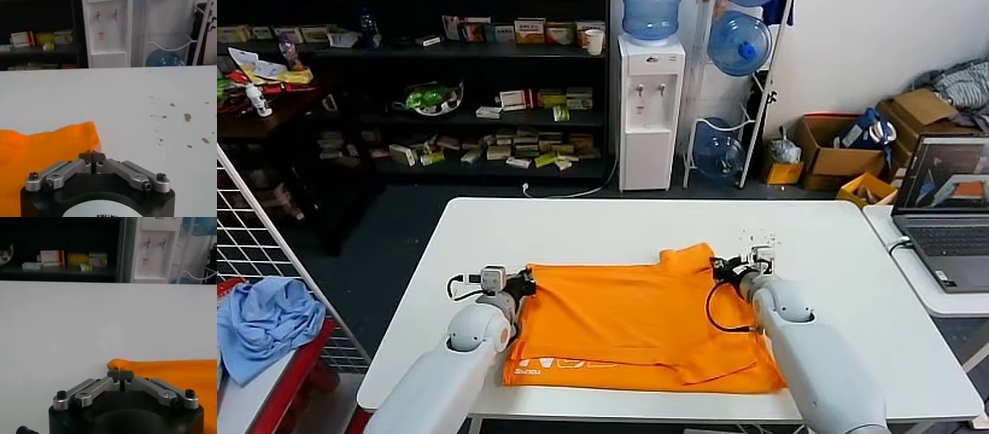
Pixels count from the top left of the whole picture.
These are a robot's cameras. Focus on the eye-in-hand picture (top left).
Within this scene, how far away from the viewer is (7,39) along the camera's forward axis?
161.1 centimetres

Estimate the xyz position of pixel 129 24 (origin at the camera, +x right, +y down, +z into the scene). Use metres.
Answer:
(0.123, -0.511, 1.229)

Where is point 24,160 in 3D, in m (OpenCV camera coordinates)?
(-0.102, 0.063, 0.227)

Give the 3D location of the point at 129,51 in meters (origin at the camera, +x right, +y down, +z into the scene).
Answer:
(0.137, -0.381, 1.330)

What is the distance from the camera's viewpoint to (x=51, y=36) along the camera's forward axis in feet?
4.981

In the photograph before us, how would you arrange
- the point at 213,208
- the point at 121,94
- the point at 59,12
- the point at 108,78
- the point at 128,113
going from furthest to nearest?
the point at 59,12 → the point at 108,78 → the point at 121,94 → the point at 128,113 → the point at 213,208

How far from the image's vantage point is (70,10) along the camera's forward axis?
1463mm

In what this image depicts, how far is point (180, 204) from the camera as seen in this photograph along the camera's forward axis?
187mm

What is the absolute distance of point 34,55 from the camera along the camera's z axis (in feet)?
4.730

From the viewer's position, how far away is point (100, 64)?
138.3cm

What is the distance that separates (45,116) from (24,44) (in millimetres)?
1490

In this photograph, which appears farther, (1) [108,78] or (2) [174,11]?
(2) [174,11]

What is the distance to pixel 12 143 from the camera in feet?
0.789

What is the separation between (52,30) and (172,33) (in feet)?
3.086

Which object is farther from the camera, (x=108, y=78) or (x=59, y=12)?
(x=59, y=12)

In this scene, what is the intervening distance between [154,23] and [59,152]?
154.3 centimetres

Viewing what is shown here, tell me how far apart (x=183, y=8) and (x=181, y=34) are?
0.585 feet

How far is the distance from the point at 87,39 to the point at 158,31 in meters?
0.624

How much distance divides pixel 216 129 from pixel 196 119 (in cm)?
2.6

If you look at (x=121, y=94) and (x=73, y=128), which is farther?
(x=121, y=94)

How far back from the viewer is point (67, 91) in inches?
13.57

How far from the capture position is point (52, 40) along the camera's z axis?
151.7 cm

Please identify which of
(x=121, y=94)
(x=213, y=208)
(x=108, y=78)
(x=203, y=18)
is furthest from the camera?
(x=203, y=18)
